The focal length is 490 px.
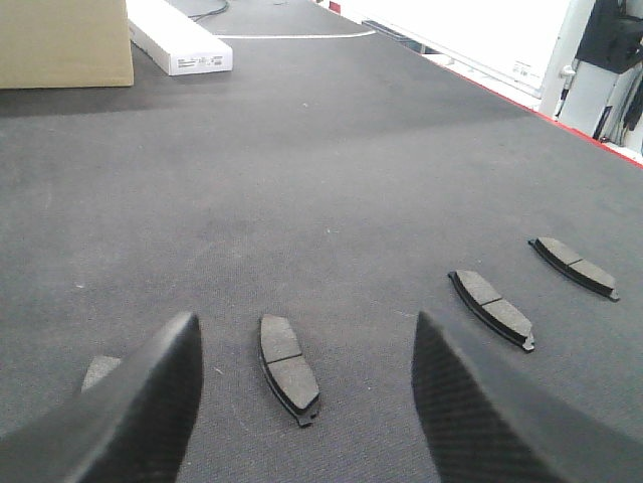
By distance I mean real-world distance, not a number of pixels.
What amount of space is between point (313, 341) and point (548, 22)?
90.9cm

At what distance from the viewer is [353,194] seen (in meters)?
0.686

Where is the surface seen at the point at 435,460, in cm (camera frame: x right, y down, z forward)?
(2.7, 5.1, 10.6)

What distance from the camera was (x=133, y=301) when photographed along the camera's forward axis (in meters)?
0.475

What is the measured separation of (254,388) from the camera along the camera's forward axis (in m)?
0.409

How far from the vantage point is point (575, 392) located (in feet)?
1.441

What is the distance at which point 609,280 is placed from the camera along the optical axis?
0.557 meters

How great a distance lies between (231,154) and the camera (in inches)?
29.56

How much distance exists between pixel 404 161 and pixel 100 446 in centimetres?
75.2

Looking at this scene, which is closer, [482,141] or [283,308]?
[283,308]

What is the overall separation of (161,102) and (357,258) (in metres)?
0.524

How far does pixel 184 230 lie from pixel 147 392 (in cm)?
50.3

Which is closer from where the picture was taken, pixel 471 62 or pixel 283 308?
pixel 283 308

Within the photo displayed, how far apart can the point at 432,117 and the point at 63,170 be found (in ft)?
2.148

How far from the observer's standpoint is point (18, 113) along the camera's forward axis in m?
0.795

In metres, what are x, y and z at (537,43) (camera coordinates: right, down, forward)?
(0.478, -0.372, 1.056)

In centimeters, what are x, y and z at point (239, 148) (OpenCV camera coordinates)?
(-11.0, -11.1, 77.0)

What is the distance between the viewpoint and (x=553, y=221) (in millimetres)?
678

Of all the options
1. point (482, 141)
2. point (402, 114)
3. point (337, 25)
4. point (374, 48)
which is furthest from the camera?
point (337, 25)

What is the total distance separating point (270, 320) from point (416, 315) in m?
0.147

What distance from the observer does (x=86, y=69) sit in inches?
35.09

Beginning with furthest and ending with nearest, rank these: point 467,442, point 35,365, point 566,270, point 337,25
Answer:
point 337,25 > point 566,270 > point 35,365 > point 467,442
